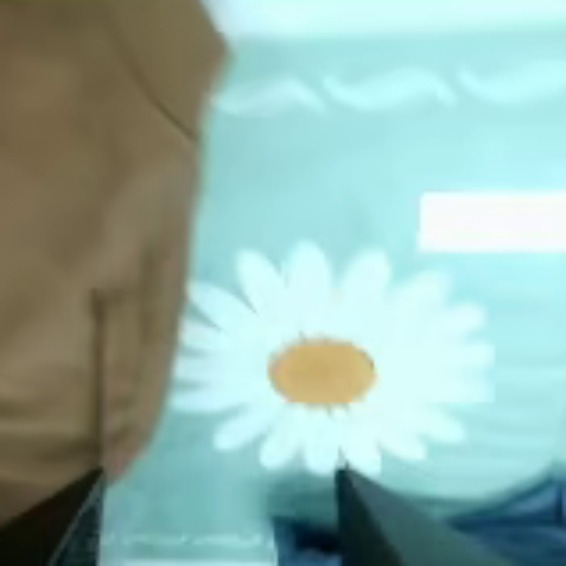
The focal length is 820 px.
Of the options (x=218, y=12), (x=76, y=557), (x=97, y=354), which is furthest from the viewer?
(x=97, y=354)

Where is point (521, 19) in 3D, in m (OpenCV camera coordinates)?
(0.064, -0.071, 0.233)

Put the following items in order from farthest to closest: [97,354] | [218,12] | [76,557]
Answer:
[97,354] > [218,12] > [76,557]

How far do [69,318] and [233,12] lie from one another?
13.5cm

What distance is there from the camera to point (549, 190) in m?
0.27

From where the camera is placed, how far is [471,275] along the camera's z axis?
0.29 m

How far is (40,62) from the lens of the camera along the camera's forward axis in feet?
0.78

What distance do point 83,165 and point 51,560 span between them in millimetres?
148

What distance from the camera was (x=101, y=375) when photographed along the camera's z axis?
323 millimetres

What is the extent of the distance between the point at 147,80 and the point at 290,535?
0.22m

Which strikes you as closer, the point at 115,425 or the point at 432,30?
the point at 432,30

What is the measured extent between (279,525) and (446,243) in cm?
17.8

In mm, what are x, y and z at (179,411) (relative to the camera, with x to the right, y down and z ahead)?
(-44, 55, 343)

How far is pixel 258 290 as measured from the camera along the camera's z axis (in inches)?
11.66

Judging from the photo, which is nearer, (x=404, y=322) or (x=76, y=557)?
(x=76, y=557)

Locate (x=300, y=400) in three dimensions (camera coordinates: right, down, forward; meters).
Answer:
(0.007, 0.048, 0.334)

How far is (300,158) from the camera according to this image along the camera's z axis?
26.2 cm

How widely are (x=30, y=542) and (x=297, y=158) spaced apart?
156 mm

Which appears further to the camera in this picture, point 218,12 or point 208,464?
point 208,464

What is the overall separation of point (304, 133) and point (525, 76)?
0.07 m

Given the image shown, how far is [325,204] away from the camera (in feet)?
0.89

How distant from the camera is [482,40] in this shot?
0.24 m

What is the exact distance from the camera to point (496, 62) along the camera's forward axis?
241 millimetres
